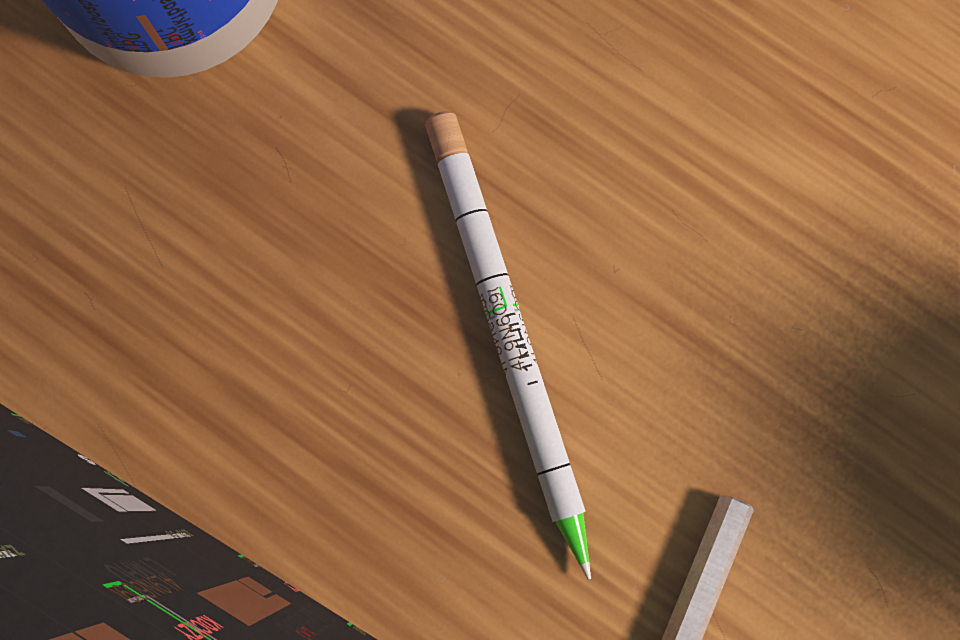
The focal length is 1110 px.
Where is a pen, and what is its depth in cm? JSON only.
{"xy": [509, 333], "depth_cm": 24.4}
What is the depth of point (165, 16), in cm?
23.2
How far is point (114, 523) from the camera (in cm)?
19.6
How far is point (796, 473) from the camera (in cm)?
24.6
